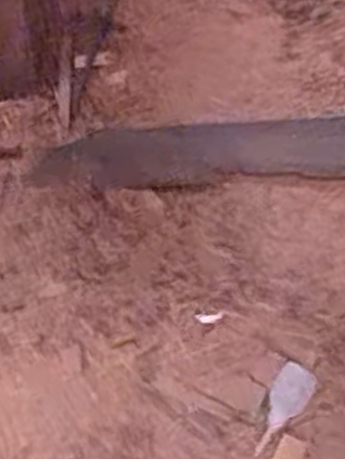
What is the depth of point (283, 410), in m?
0.821
